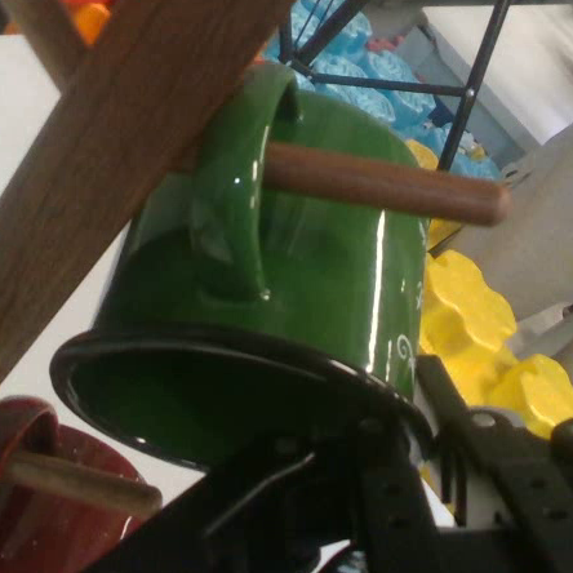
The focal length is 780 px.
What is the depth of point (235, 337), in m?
0.135
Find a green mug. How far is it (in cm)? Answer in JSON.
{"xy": [257, 303], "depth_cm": 14.1}
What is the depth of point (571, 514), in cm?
10.3
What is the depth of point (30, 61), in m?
0.556
